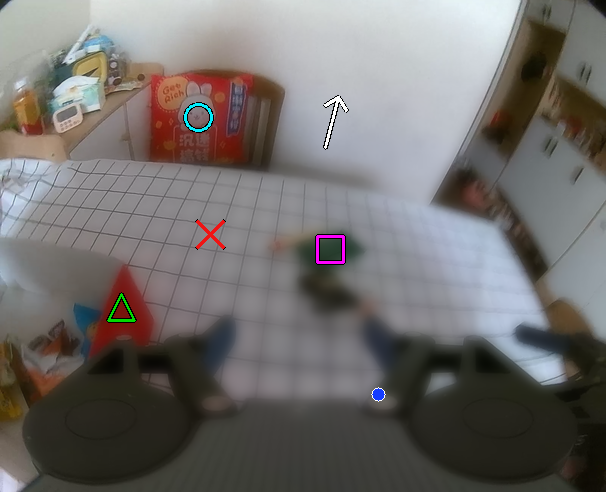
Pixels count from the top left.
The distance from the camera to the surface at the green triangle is 20.7 centimetres.
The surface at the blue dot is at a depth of 6.1 centimetres.
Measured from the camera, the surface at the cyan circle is 82.7 centimetres away.
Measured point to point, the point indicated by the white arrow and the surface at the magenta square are 81.1 centimetres apart.
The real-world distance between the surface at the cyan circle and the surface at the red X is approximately 65.0 centimetres.
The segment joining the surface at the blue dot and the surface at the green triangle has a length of 22.7 centimetres.
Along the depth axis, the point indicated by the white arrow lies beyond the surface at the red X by 56.4 centimetres.
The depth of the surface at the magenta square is 39.4 centimetres.
